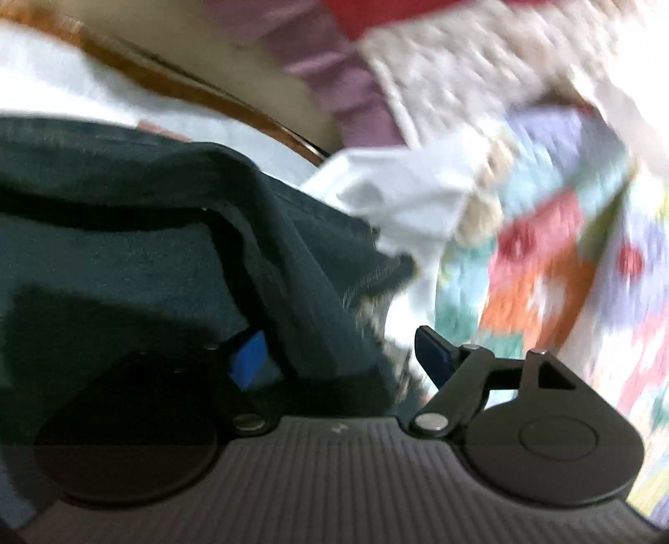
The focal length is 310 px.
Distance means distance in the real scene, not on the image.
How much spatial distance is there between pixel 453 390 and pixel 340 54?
0.219 m

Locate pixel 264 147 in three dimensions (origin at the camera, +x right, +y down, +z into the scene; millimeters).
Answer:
(-49, -77, 200)

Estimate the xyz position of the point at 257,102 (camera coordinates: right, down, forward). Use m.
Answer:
(-0.061, -0.123, 0.216)

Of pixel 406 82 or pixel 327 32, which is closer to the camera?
pixel 327 32

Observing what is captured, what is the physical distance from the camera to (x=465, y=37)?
177 mm

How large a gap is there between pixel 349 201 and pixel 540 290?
0.263 metres

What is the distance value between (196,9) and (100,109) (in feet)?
0.314

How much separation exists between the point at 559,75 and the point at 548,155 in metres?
0.072

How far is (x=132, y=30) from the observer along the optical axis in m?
0.118

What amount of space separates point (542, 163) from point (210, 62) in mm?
271

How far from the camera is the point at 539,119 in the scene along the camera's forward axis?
19.0cm

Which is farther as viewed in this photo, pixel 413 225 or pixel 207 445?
pixel 413 225

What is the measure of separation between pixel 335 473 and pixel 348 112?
0.851ft

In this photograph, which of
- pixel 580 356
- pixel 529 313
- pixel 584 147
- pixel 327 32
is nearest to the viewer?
pixel 327 32

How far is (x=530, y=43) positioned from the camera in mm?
171

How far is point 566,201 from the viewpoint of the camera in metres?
0.261

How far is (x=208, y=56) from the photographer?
0.557 ft

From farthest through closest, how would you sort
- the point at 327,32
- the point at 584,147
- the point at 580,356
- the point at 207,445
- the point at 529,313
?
the point at 529,313
the point at 580,356
the point at 584,147
the point at 327,32
the point at 207,445

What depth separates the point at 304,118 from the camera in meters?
0.254

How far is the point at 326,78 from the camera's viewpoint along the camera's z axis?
0.215m

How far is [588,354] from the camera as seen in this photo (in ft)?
0.816

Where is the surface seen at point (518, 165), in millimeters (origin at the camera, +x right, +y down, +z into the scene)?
(148, -77, 216)

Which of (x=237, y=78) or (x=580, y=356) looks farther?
(x=580, y=356)
